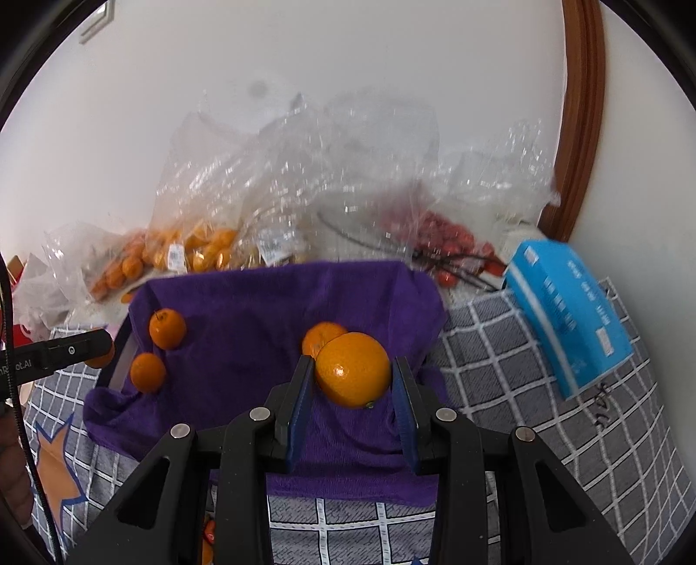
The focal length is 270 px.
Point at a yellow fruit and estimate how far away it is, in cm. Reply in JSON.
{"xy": [353, 369], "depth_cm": 10.5}
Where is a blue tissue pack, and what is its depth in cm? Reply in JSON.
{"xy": [573, 314], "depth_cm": 17.1}
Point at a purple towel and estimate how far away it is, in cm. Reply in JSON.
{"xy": [247, 320], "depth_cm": 26.1}
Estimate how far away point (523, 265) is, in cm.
23.0
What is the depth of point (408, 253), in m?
0.28
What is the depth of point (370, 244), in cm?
29.4
